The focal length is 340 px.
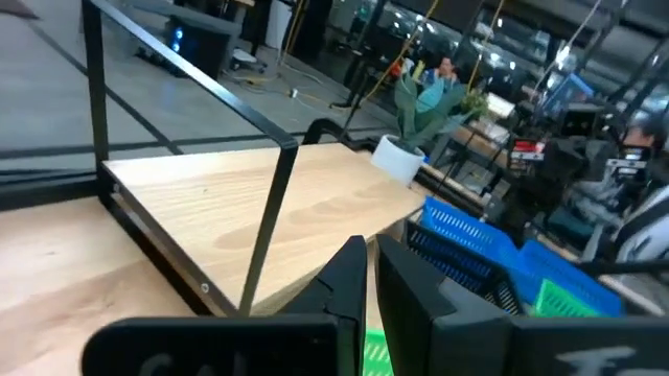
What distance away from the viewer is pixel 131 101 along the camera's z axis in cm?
220.4

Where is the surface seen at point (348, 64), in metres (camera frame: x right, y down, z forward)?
(0.122, -1.404, 3.728)

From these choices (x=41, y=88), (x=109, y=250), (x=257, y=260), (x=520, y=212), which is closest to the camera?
(x=257, y=260)

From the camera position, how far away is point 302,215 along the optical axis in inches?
14.69

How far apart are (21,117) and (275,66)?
2635 millimetres

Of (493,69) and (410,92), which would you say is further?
(493,69)

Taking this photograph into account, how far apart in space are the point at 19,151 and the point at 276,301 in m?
1.72

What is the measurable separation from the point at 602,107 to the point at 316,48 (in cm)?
370.5

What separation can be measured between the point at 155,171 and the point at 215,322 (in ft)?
1.11

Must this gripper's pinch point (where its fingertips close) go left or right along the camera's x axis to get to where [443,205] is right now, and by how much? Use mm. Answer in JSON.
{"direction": "right", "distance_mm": 165}

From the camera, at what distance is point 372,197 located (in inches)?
19.22

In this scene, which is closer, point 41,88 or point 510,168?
point 510,168

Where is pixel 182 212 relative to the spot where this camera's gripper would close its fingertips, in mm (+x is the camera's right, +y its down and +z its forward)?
(-146, 0, 186)

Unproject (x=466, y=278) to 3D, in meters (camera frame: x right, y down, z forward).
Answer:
(0.179, 0.121, 0.467)

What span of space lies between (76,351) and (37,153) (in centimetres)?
168.6

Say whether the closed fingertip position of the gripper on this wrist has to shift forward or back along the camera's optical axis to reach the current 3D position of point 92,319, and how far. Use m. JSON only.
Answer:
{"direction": "forward", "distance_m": 0.120}

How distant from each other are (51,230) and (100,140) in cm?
9.4

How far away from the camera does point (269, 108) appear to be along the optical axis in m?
3.03

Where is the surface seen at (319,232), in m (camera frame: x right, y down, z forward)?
(-0.019, 0.043, 0.358)

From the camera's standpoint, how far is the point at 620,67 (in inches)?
131.88

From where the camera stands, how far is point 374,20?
3496 mm

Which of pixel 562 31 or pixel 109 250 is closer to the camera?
pixel 109 250

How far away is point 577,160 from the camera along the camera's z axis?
1.611 ft

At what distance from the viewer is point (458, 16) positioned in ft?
11.22

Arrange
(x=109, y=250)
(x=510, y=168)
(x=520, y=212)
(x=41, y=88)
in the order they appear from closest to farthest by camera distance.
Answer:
(x=109, y=250) → (x=510, y=168) → (x=520, y=212) → (x=41, y=88)

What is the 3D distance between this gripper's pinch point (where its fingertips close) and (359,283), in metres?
0.04

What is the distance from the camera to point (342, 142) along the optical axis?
2.432 ft
